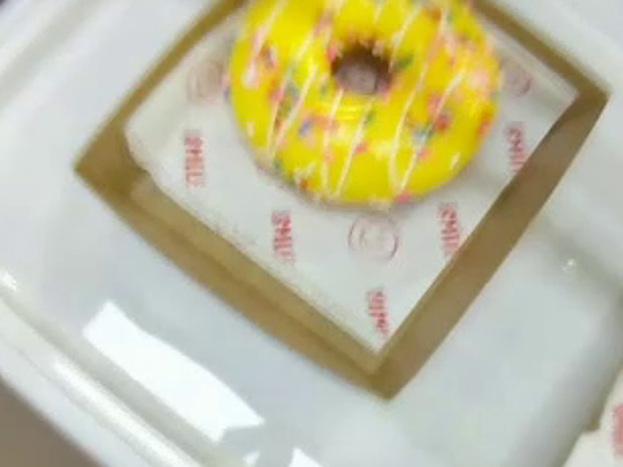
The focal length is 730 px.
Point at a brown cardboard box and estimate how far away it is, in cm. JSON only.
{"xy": [209, 259], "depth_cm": 23.6}
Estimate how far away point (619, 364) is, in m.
0.254
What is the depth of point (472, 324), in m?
0.252
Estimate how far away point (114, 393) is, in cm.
22.6
